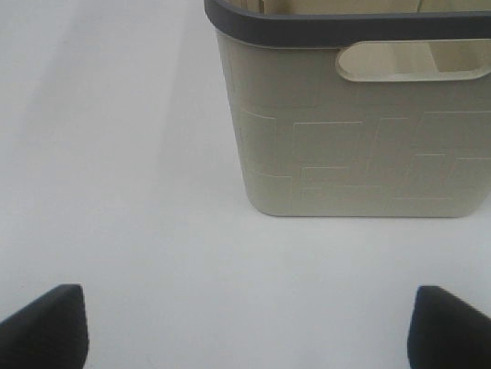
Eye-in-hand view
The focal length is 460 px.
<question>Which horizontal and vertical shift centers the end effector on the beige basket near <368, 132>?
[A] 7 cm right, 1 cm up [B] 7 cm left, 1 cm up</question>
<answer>A</answer>
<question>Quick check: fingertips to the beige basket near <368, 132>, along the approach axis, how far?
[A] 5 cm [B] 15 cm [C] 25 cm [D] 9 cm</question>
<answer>B</answer>
